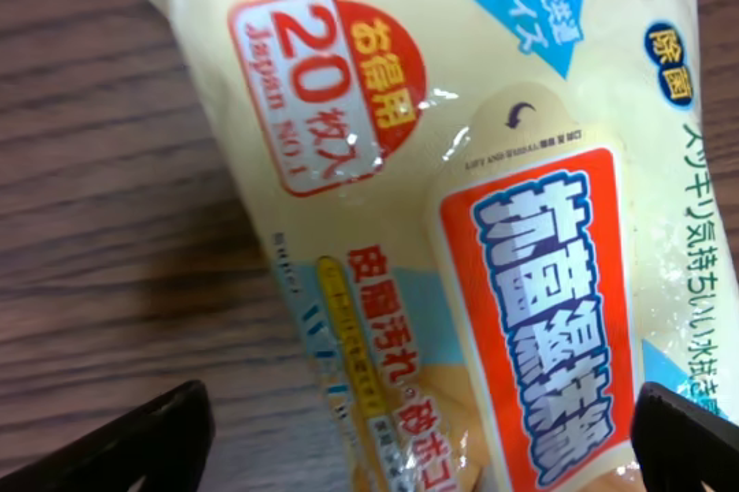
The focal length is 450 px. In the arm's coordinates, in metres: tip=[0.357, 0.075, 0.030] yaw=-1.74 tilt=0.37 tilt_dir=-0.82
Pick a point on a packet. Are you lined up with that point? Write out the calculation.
Packet: pixel (459, 135)
Spot straight below the gripper: (419, 406)
Gap right in the image ≈ 0.006 m
Gap up in the image ≈ 0.056 m
Image right, in the arm's axes = (cos(yaw), sin(yaw)) = (cos(-1.74), sin(-1.74)) = (-0.168, -0.986)
Image up, in the arm's axes = (-sin(yaw), cos(yaw)) = (0.986, -0.168)
Move = gap right * image right + gap up * image up = 0.006 * (-0.168, -0.986) + 0.056 * (0.986, -0.168) = (0.054, -0.015) m
Target = tip + move = (0.357, 0.075) + (0.054, -0.015) = (0.411, 0.060) m
Distance to move = sqrt(0.054^2 + (-0.015)^2) = 0.056 m
Lined up (within 0.02 m)? 0.056 >= 0.02, so no
